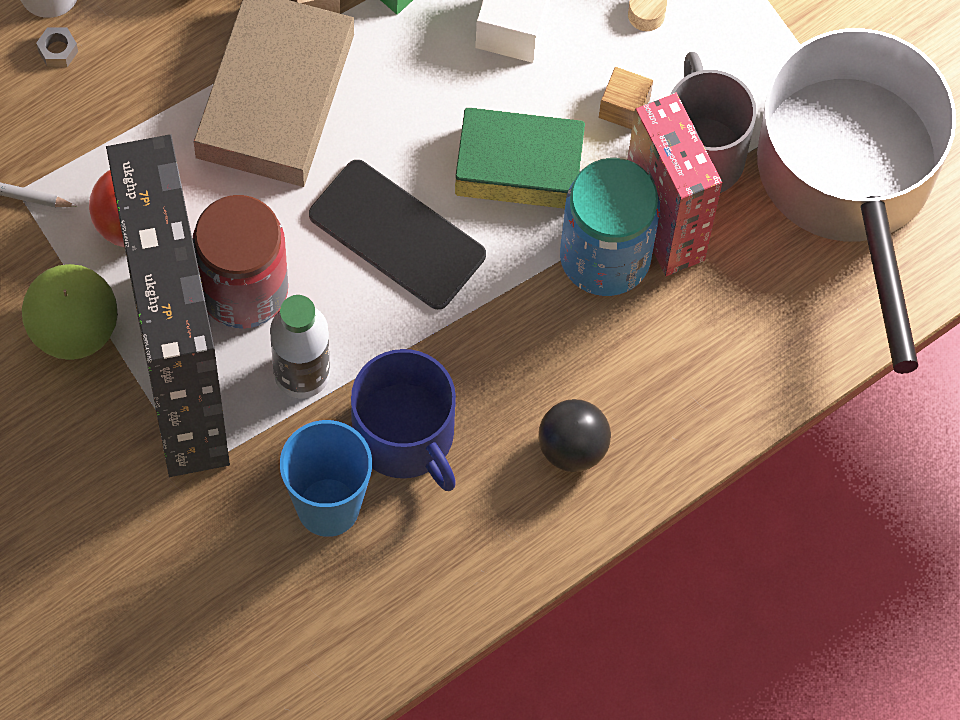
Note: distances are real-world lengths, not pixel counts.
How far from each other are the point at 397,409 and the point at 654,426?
22.8cm

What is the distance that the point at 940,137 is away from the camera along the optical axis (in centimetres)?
304.3

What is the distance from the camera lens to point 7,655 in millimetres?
2886

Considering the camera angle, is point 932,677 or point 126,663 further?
point 932,677

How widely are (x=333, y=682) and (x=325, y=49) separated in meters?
0.586

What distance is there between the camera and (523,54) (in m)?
3.092

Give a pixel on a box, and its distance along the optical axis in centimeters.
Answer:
(169, 304), 270.5 centimeters

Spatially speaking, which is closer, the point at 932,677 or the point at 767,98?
the point at 767,98

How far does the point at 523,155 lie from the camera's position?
302.4cm

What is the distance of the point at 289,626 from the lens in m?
2.902

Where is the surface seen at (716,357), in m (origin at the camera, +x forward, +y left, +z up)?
(3.003, -0.211, 0.002)

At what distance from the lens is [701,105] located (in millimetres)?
3057

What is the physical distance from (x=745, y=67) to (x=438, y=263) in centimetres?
34.8

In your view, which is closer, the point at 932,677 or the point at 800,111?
the point at 800,111

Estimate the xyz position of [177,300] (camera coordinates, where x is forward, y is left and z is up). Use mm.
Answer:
(2706, 243, 48)

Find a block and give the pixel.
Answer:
(624, 96)

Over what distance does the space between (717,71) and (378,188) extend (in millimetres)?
324

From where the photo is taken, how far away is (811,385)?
9.827ft

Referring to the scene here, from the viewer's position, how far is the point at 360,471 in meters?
2.888
